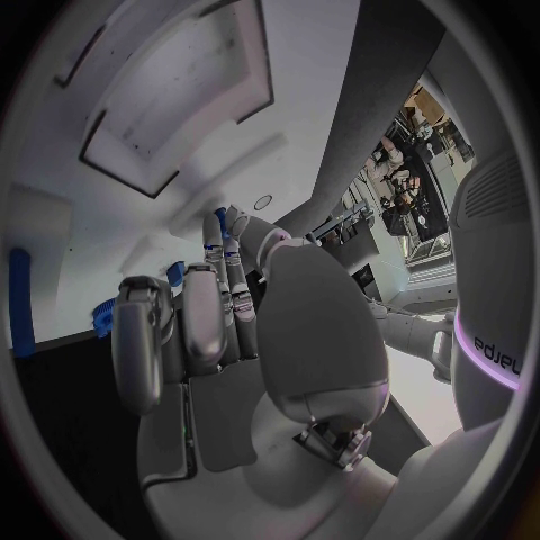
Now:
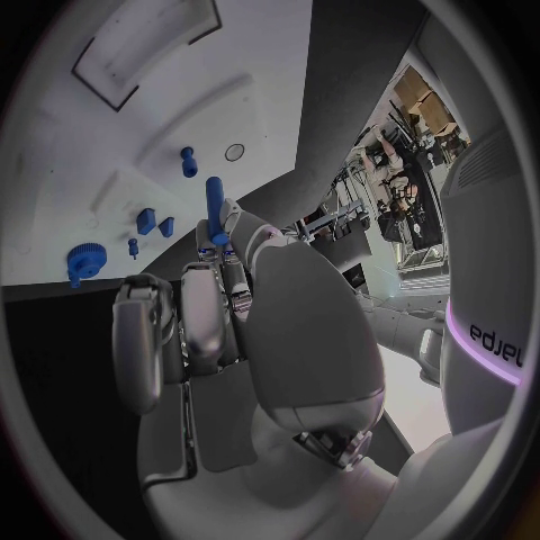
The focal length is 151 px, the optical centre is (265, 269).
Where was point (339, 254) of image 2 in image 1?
[347, 257]
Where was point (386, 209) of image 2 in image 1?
[390, 205]
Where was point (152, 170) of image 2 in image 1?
[185, 231]
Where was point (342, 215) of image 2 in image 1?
[347, 217]
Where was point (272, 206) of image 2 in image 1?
[287, 229]
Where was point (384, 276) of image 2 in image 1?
[392, 271]
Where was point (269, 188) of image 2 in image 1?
[286, 217]
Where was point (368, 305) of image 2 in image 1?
[381, 312]
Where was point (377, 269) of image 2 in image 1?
[385, 264]
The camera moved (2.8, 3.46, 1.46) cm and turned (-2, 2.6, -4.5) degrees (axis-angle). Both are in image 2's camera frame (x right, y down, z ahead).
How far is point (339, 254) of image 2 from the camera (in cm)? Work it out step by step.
Match in image 1: (347, 257)
Lens distortion: too large to triangulate
Depth by eye ≈ 134.8 cm
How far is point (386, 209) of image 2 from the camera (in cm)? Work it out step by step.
Match in image 1: (390, 205)
Lens distortion: too large to triangulate
Depth by eye ≈ 225.1 cm
